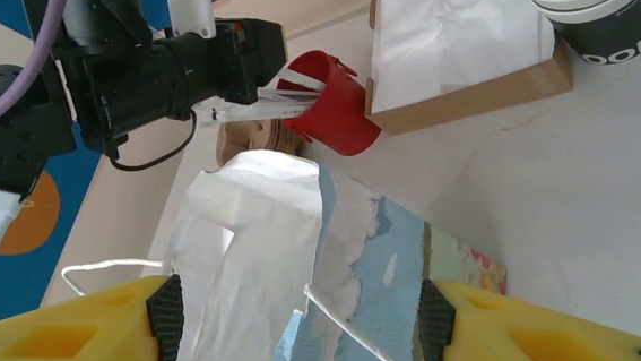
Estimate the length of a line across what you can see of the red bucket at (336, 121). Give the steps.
Real span: about 9.6 cm
Edge pixels: (317, 139), (346, 67)
Span in pixels = sqrt((346 - 317)^2 + (139 - 67)^2) = 78 px
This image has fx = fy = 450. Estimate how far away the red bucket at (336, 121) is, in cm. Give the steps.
Distance from the camera = focal length * real span / span in pixels = 450 * 9.6 / 78 = 55.4 cm
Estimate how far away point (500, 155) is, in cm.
44.9
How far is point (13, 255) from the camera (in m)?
0.77
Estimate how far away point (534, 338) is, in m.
0.07
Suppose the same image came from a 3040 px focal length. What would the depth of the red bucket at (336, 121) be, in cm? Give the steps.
Distance from the camera = focal length * real span / span in pixels = 3040 * 9.6 / 78 = 374.2 cm
